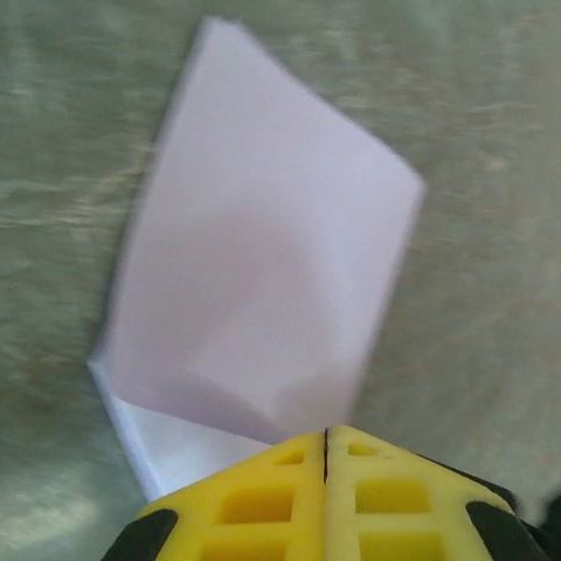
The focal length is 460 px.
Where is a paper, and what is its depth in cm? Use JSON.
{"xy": [268, 234], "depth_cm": 13.7}
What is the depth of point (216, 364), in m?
0.13
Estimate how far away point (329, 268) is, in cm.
16.0
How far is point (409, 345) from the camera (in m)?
0.20
